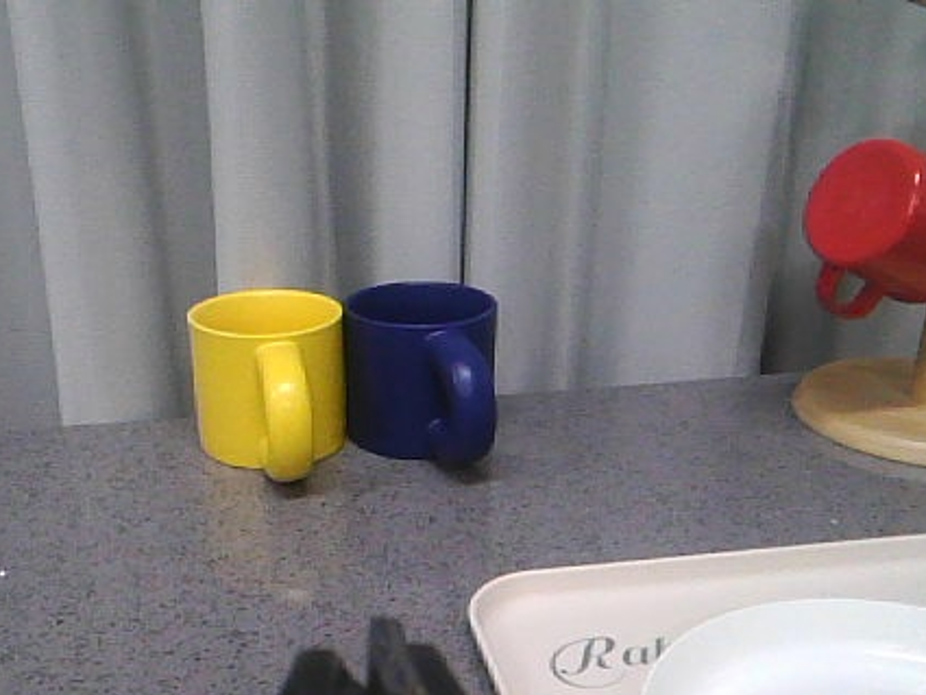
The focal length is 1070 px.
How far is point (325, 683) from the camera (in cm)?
10.7
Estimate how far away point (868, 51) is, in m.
0.645
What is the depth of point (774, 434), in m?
0.629
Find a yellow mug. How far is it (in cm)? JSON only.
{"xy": [264, 347], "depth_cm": 56.7}
